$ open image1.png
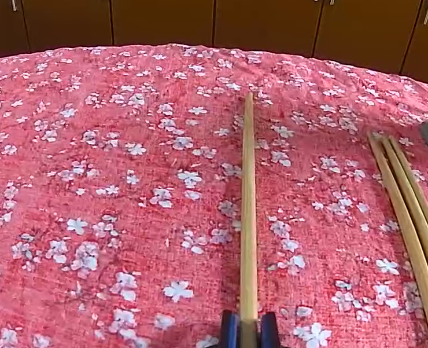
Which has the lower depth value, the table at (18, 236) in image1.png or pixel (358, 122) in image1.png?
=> The table at (18, 236) in image1.png, I think.
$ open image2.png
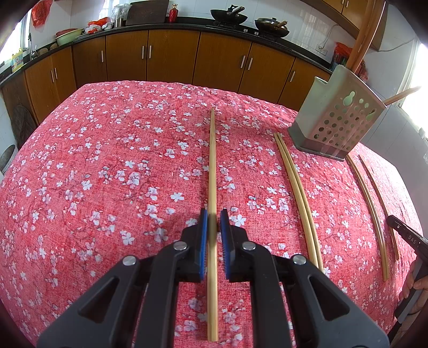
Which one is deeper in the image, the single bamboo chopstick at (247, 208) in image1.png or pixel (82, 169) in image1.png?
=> That's pixel (82, 169) in image1.png.
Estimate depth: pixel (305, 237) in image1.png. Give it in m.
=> The depth is 0.155 m.
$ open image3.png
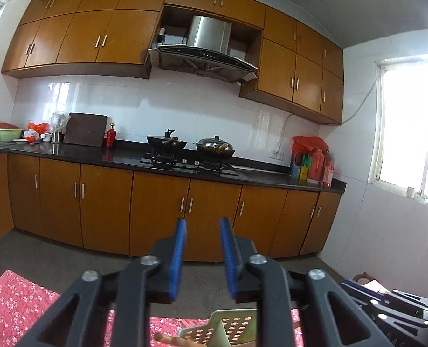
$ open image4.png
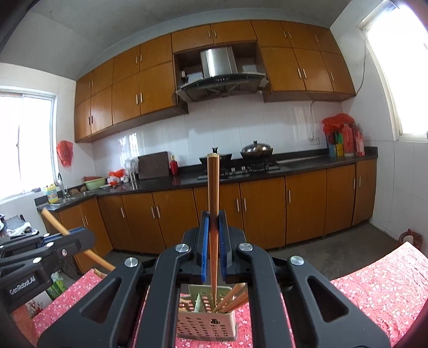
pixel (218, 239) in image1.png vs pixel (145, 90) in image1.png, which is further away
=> Pixel (145, 90) in image1.png, it's more distant.
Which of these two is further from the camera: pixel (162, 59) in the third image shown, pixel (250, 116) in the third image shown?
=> Pixel (250, 116) in the third image shown is the more distant one.
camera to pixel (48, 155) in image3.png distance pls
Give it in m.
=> I'd say 0.988 m.
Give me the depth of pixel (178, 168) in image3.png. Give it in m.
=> It's 1.314 m away.
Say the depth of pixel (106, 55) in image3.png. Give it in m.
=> It's roughly 1.118 m from the lens.
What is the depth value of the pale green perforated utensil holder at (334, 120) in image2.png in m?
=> Depth: 0.175 m.
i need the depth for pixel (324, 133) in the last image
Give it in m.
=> Pixel (324, 133) in the last image sits about 1.648 m away.
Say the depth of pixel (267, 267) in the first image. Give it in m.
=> It's roughly 0.143 m from the lens.
